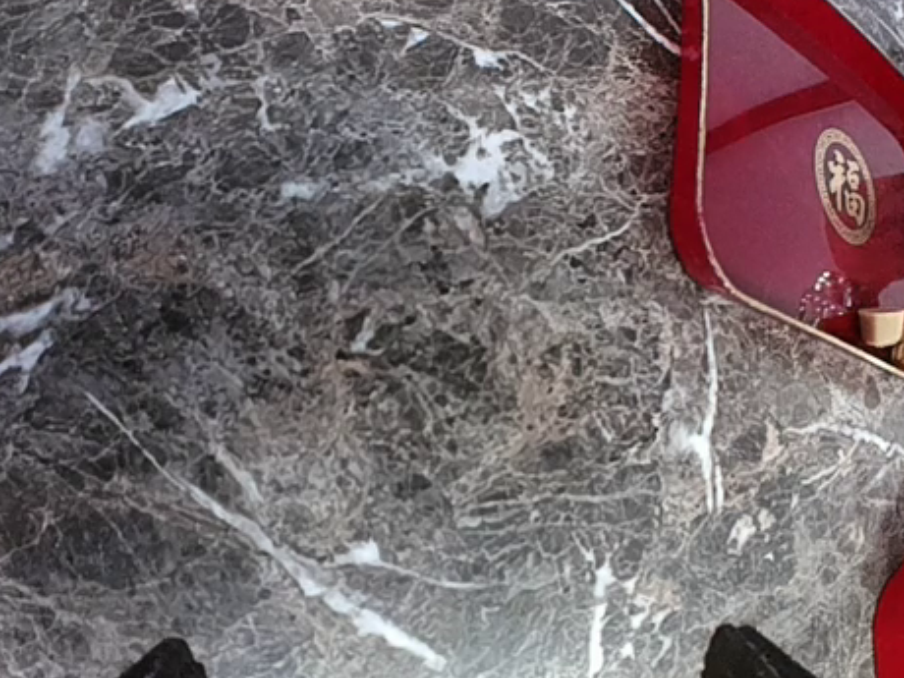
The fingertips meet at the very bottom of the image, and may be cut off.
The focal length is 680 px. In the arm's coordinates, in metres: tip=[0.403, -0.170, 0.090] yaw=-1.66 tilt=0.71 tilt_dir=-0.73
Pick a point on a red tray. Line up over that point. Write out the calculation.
Red tray: at (818, 168)
Spot straight below the gripper: (321, 573)
Gap right in the image ≈ 0.218 m
Gap up in the image ≈ 0.140 m
Image right, in the arm's axes = (cos(yaw), sin(yaw)) = (cos(-1.66), sin(-1.66)) = (-0.089, -0.996)
Image up, in the arm's axes = (-sin(yaw), cos(yaw)) = (0.996, -0.089)
Move = gap right * image right + gap up * image up = 0.218 * (-0.089, -0.996) + 0.140 * (0.996, -0.089) = (0.120, -0.230) m
Goal = tip + move = (0.403, -0.170) + (0.120, -0.230) = (0.523, -0.400) m
Distance to move = sqrt(0.120^2 + (-0.230)^2) = 0.259 m
Lined up already (within 0.02 m)? 0.259 >= 0.02, so no
